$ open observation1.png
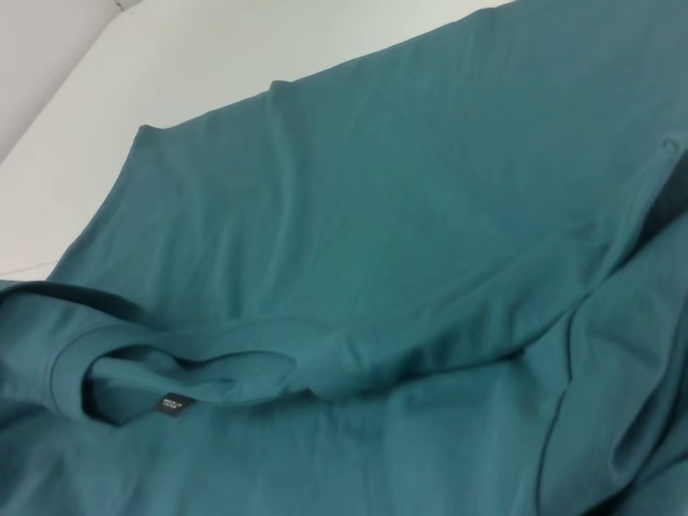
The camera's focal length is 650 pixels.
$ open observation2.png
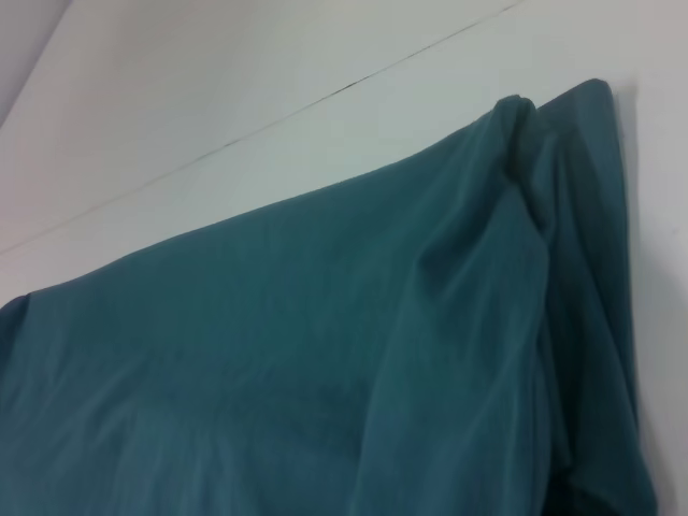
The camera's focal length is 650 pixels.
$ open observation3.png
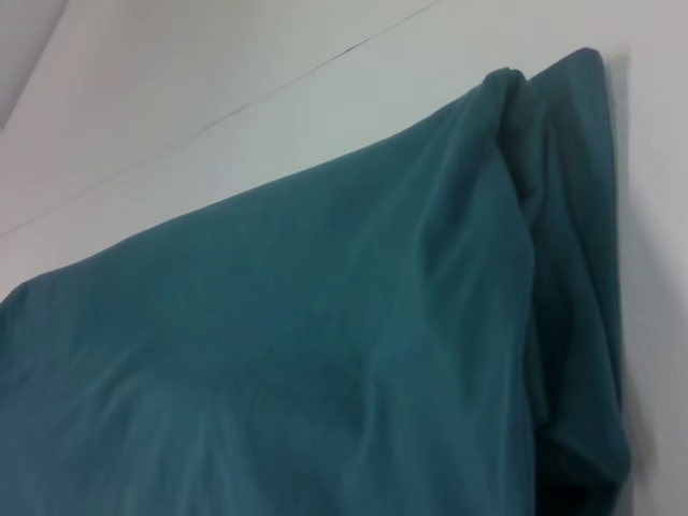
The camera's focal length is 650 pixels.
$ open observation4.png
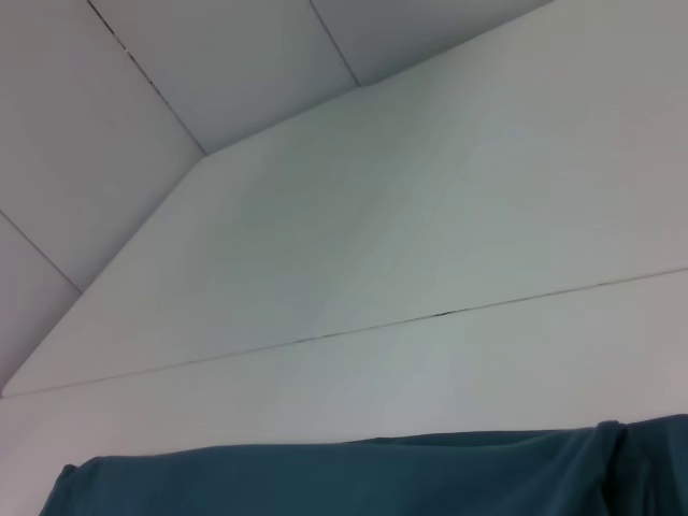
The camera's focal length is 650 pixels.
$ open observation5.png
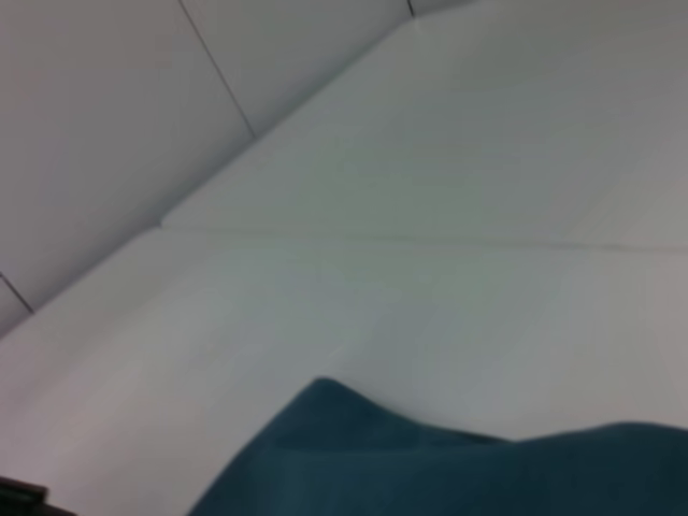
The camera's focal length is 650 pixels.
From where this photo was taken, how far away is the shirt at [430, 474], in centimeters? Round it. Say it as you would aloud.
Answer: thirty centimetres
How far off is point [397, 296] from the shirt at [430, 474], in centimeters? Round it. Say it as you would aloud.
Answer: sixteen centimetres
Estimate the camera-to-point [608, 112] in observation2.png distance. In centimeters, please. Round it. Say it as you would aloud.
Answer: twenty-seven centimetres
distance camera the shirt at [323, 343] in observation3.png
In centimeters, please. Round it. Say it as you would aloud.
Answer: thirty-one centimetres
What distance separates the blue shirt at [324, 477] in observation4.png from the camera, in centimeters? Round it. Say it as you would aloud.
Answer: forty-one centimetres
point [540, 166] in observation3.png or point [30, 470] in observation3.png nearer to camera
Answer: point [540, 166] in observation3.png
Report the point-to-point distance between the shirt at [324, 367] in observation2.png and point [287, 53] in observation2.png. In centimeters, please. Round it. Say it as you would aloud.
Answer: thirty centimetres
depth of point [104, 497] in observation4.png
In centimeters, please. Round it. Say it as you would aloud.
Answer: fifty-four centimetres
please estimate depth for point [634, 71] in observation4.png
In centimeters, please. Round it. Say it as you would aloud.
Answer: sixty centimetres
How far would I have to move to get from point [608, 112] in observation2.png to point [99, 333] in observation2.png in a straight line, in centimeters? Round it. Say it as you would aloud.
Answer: thirty-five centimetres
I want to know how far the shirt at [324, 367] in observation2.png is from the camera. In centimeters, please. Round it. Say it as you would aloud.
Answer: thirty-one centimetres
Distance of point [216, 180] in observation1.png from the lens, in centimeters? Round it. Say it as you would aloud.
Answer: fifty-three centimetres
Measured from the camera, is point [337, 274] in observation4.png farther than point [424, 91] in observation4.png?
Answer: no
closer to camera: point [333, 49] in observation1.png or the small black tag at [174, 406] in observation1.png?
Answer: the small black tag at [174, 406] in observation1.png
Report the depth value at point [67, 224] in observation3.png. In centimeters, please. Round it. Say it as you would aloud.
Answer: sixty-one centimetres
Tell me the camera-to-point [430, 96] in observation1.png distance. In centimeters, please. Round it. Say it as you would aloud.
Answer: forty-five centimetres
